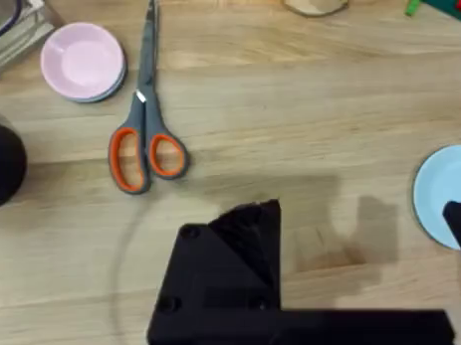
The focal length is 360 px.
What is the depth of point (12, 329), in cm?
35.0
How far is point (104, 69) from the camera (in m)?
0.375
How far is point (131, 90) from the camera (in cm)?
38.4
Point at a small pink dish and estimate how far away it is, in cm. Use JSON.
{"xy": [86, 61], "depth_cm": 37.5}
